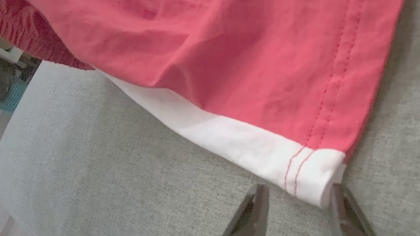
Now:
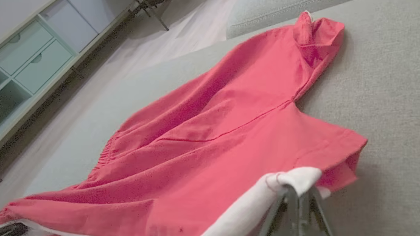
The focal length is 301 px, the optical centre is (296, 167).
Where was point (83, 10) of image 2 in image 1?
out of view
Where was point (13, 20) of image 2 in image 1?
out of view
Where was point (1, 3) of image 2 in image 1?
out of view
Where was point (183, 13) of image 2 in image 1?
out of view
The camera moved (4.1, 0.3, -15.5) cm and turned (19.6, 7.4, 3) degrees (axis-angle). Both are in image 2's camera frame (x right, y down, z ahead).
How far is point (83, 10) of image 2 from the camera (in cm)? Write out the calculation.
In image 1: out of view, so can't triangulate
Depth ≈ 208.4 cm
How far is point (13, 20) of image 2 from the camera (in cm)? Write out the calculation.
In image 1: out of view, so can't triangulate
Depth ≈ 197.7 cm
